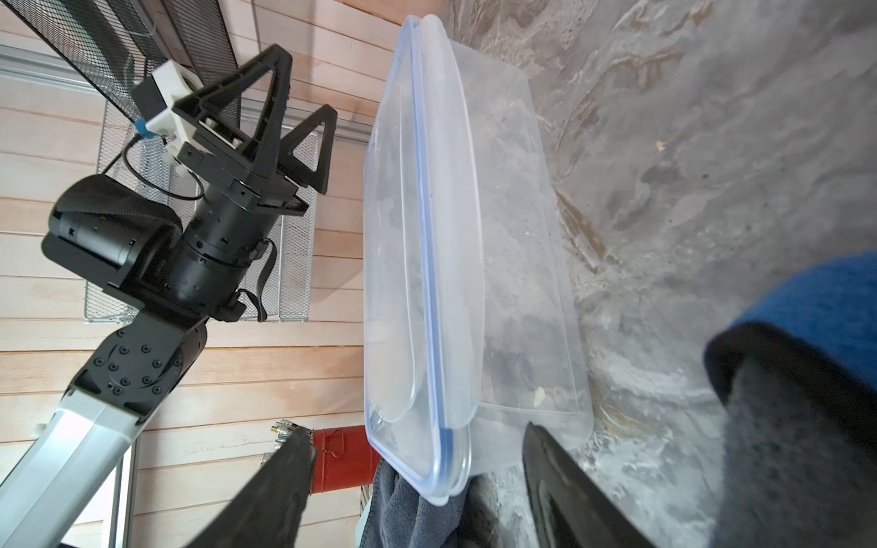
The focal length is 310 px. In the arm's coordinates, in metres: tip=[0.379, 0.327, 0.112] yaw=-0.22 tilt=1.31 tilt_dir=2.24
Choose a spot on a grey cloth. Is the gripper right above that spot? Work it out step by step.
Grey cloth: at (403, 522)
Where the gripper would land: (649, 419)
Error right in the picture ≈ -0.159 m
Error up in the picture ≈ -0.100 m
Picture right, in the arm's axes = (cos(yaw), sin(yaw)) = (cos(-0.22), sin(-0.22)) = (0.976, -0.218)
Picture up, in the arm's axes = (-sin(yaw), cos(yaw)) = (0.218, 0.976)
Move = error right · picture right + error up · picture up = -0.159 · (0.976, -0.218) + (-0.100) · (0.218, 0.976) = (-0.177, -0.063) m
Goal = tip + move = (0.379, 0.327) + (-0.177, -0.063) = (0.202, 0.264) m
Length of the move = √((-0.177)² + (-0.063)²) = 0.188 m
Lined up (within 0.02 m)? 0.188 ≥ 0.02, so no
